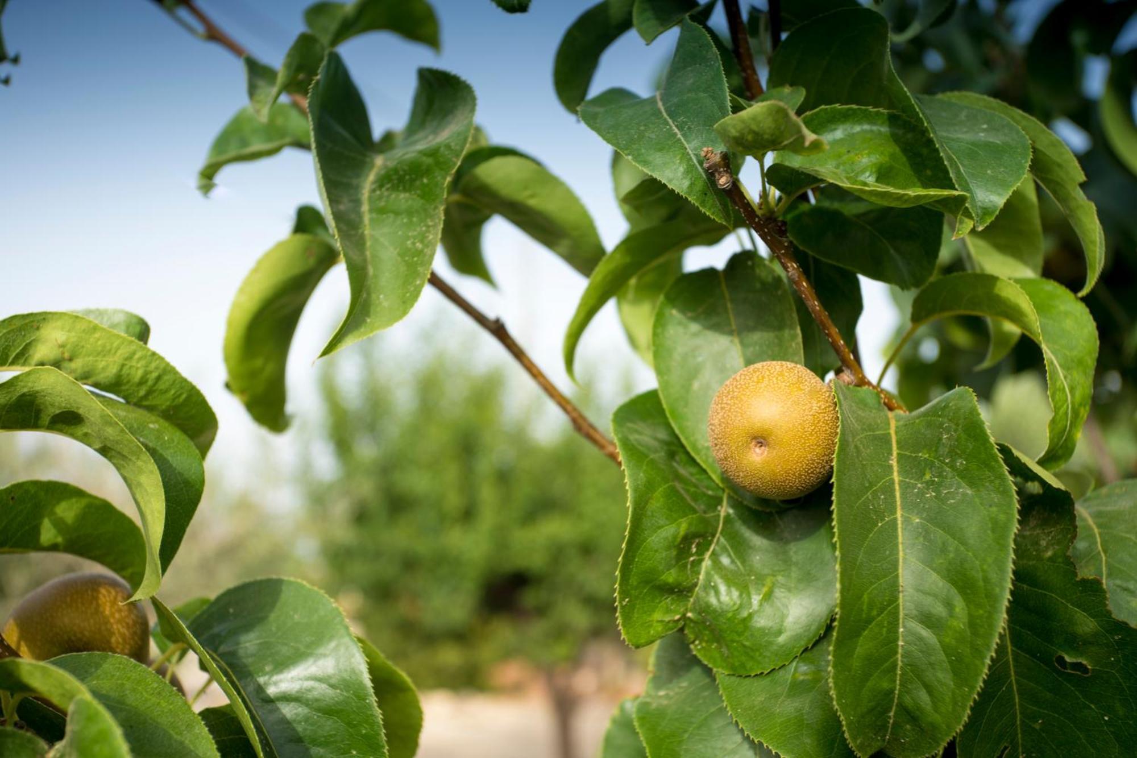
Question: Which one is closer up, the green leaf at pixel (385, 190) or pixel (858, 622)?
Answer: pixel (858, 622)

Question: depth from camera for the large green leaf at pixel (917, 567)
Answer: 13.7 in

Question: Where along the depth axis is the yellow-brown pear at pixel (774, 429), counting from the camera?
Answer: 14.8 in

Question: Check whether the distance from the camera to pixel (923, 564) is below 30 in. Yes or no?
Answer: yes

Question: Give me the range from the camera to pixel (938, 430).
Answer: 14.4 in

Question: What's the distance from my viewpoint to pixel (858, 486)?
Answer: 14.0 in

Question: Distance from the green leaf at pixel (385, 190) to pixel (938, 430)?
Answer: 7.8 in

